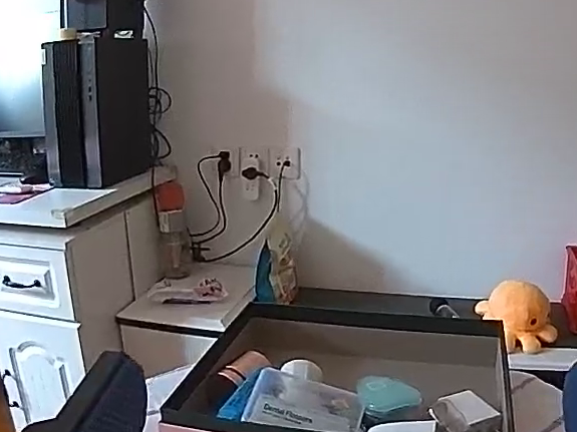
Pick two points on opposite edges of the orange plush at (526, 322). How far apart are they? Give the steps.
Actual size ≈ 17.7 cm
Edges: (496, 285), (544, 344)
Size in pixels = √((544 - 496)² + (344 - 285)²) = 76 px
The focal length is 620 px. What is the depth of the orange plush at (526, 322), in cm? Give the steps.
Depth = focal length × actual size / size in pixels = 620 × 17.7 / 76 = 144.4 cm
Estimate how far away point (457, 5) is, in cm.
152.2
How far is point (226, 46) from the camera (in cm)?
163.8
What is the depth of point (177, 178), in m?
1.709
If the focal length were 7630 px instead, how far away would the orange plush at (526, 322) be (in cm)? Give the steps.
Depth = focal length × actual size / size in pixels = 7630 × 17.7 / 76 = 1777.0 cm
